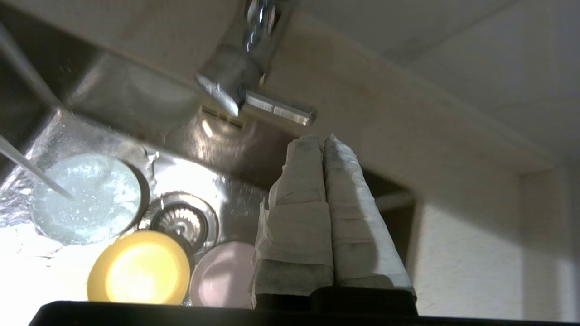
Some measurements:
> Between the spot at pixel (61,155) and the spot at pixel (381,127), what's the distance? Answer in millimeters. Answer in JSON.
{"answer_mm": 462}
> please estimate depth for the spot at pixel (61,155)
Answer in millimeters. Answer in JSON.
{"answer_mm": 435}
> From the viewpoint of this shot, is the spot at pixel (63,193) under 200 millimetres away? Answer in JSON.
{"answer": false}
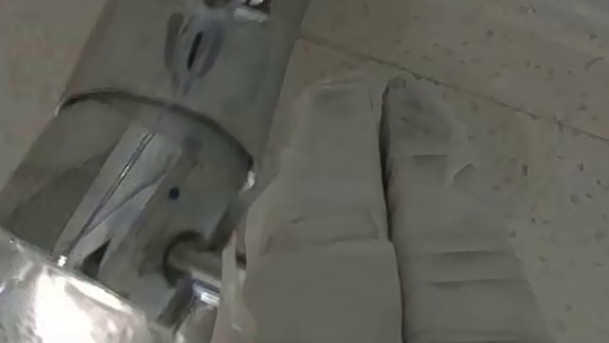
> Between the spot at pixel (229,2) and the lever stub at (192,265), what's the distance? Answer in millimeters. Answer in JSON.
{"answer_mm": 56}
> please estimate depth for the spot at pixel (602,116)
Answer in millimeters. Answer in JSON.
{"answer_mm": 267}
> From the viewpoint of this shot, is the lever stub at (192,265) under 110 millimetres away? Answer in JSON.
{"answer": false}
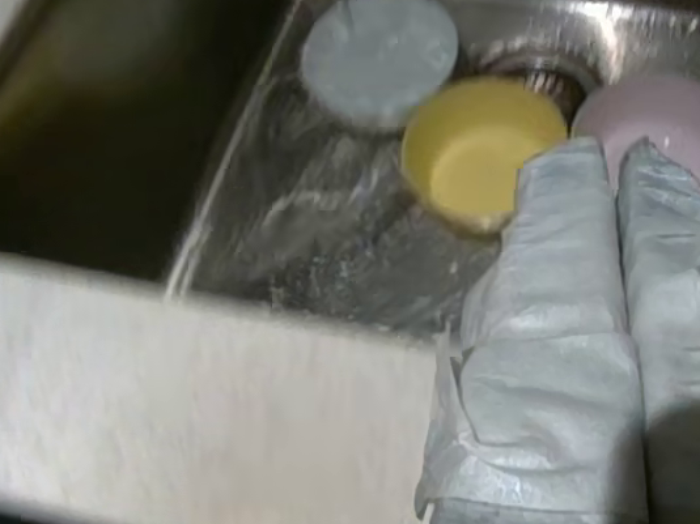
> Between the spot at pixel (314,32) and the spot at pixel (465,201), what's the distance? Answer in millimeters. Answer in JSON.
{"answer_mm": 173}
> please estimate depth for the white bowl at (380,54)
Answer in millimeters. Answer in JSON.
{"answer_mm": 614}
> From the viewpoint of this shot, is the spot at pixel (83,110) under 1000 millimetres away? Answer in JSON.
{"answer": true}
